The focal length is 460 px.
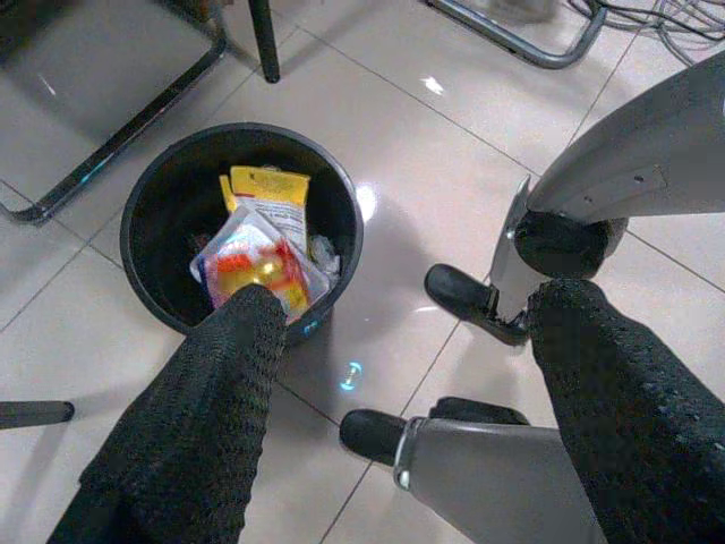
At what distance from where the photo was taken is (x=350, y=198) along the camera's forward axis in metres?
0.532

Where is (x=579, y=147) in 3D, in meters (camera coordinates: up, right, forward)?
(0.092, 0.161, 0.353)

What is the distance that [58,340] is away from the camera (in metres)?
0.667

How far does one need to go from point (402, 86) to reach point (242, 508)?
879mm

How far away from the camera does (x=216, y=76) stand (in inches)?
32.40

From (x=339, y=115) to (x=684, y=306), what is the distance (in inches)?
26.96

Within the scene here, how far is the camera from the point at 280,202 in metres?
0.588

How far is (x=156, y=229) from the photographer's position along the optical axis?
529mm

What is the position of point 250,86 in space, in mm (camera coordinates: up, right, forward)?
(325, -209, 825)

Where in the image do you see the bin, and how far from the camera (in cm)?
(139, 204), 48.9 cm

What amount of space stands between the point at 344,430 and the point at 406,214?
35.7cm

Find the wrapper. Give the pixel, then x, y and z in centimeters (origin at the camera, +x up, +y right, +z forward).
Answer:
(253, 260), at (1.1, -13.7, 55.5)

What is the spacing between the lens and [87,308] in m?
0.685

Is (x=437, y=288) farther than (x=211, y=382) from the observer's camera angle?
Yes

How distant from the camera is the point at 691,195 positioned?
11.56 inches

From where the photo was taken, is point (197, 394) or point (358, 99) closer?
point (197, 394)

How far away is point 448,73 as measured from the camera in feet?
2.914

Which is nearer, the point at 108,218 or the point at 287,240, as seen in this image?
the point at 287,240

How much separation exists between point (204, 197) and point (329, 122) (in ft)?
1.033
